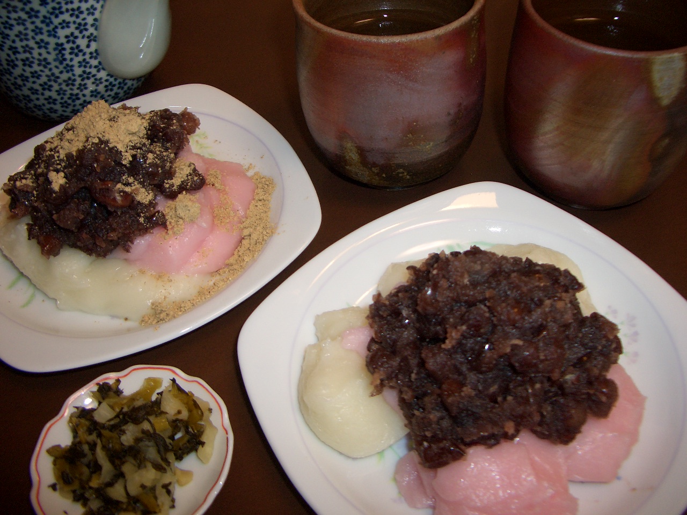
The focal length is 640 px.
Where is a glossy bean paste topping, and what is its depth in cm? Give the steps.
Position in the image: (490, 353)
Endpoints: (369, 343), (614, 362)
Apparent size = sqrt((614 - 369)^2 + (362 - 343)^2) = 246 px
Real size ≈ 8.0 cm
Distance = focal length * real size / apparent size = 640 * 8.0 / 246 = 20.8 cm
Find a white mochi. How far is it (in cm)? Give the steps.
Position in the image: (352, 377)
Endpoints: (304, 418), (545, 247)
Apparent size = sqrt((545 - 304)^2 + (418 - 247)^2) = 296 px
Real size ≈ 10.2 cm
Distance = focal length * real size / apparent size = 640 * 10.2 / 296 = 22.1 cm
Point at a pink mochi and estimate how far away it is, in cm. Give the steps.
Position in the image: (201, 232)
Endpoints: (156, 271), (245, 174)
Apparent size = sqrt((245 - 156)^2 + (271 - 174)^2) = 132 px
Real size ≈ 5.9 cm
Distance = focal length * real size / apparent size = 640 * 5.9 / 132 = 28.6 cm
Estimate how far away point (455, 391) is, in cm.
20.1
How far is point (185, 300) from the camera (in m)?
0.271
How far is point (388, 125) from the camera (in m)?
0.260
